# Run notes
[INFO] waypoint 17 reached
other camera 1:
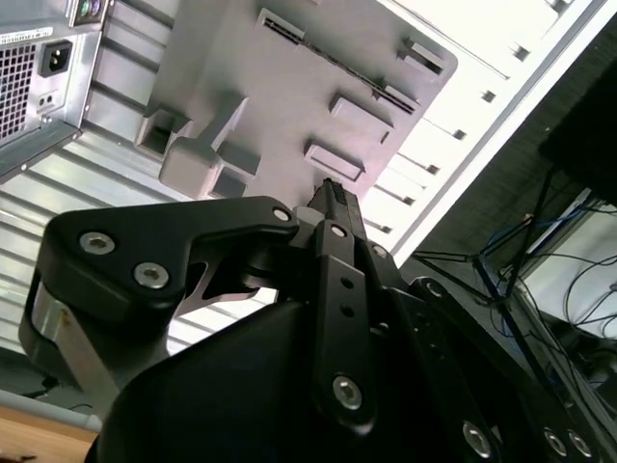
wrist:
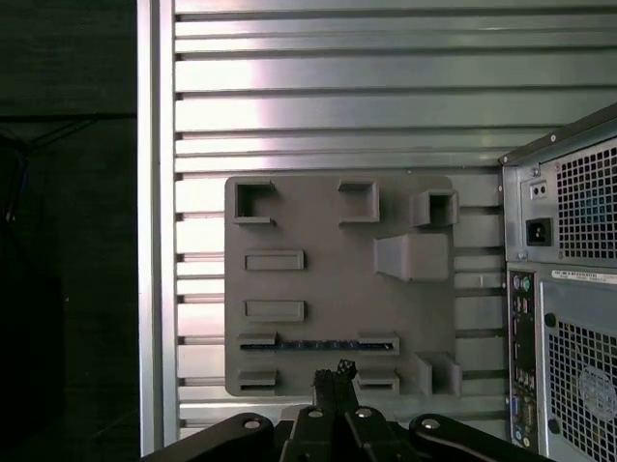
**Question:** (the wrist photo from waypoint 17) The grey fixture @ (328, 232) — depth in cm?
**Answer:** 36.5

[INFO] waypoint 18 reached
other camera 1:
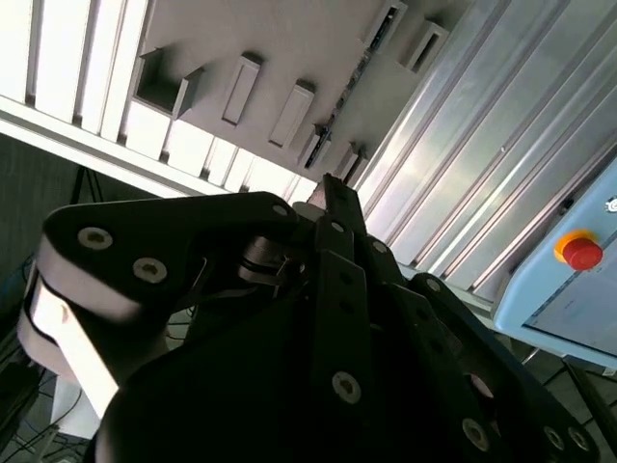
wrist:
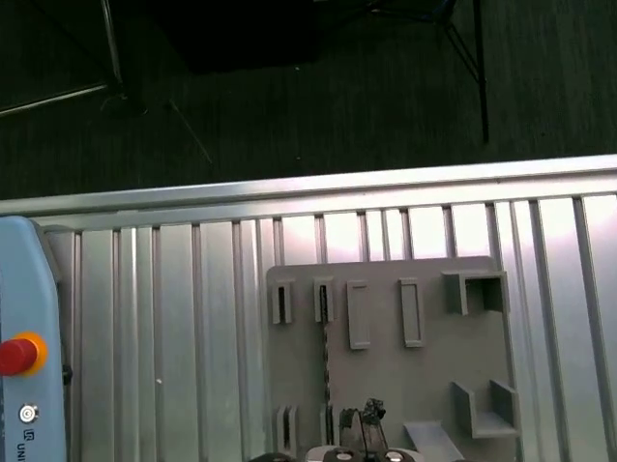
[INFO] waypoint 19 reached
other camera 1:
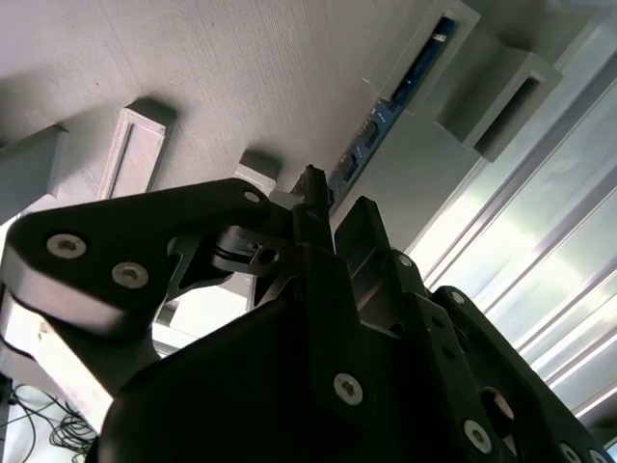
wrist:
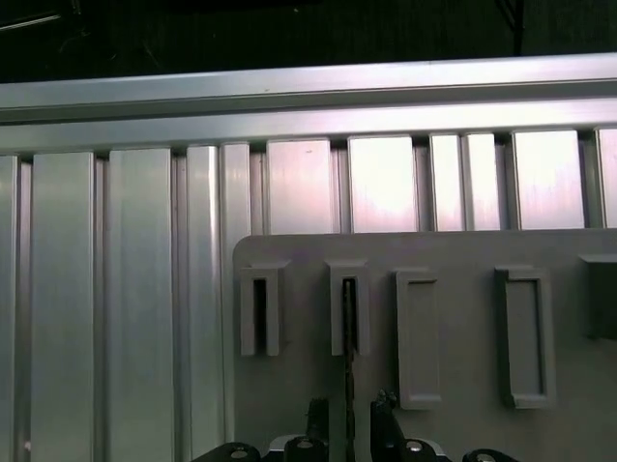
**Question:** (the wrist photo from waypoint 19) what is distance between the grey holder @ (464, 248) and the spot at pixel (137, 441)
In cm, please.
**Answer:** 17.6

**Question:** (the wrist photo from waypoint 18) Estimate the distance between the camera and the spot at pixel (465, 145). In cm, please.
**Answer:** 114.9

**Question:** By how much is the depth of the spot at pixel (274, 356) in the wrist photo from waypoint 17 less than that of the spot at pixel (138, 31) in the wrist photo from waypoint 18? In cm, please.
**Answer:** 83.7

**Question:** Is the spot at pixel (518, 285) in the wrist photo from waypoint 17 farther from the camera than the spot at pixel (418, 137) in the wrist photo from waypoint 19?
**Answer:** Yes.

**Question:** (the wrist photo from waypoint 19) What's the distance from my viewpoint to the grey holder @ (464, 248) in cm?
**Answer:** 17.3

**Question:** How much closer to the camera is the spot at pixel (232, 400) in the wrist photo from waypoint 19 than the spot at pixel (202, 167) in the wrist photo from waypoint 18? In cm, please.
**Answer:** 97.3

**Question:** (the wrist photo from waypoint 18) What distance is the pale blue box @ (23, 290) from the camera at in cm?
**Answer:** 31.9

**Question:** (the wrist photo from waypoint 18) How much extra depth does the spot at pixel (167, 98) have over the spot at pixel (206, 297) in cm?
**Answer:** 82.5

